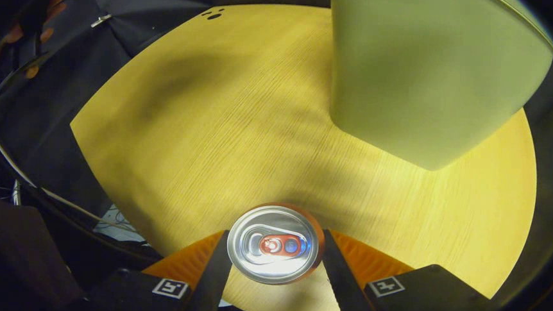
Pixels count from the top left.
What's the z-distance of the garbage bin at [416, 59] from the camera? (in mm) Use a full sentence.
Along the camera's viewing axis, the garbage bin at [416, 59] is 101 millimetres out.
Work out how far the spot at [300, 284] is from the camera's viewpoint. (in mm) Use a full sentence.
Measured from the camera, the spot at [300, 284] is 160 millimetres away.
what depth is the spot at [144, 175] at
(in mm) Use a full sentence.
The camera depth at the spot at [144, 175] is 253 millimetres.
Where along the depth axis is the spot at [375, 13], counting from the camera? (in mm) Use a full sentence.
The photo places the spot at [375, 13] at a depth of 89 millimetres.
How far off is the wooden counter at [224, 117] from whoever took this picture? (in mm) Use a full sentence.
The wooden counter at [224, 117] appears at a camera distance of 282 millimetres.
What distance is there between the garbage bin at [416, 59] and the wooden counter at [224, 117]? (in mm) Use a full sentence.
The 3D distance between the garbage bin at [416, 59] and the wooden counter at [224, 117] comes to 247 millimetres.
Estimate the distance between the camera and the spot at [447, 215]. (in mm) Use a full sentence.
From the viewpoint of this photo, the spot at [447, 215] is 165 millimetres away.
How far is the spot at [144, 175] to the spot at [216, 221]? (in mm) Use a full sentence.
The vector from the spot at [144, 175] to the spot at [216, 221] has a length of 140 millimetres.
